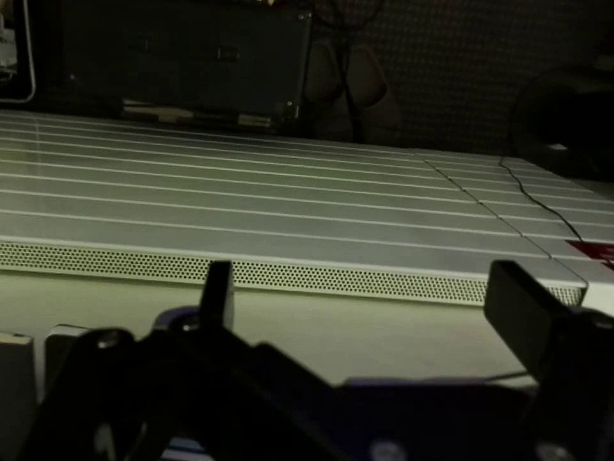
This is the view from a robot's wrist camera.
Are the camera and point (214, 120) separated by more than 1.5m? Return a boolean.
false
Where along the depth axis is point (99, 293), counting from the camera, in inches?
About 19.4in from the camera.
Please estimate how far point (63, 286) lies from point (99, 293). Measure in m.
Around 0.040m, point to point.
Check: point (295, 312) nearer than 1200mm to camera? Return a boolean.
true
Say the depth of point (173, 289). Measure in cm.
52.4cm or so.
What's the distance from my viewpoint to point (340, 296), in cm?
Depth: 56.1cm.
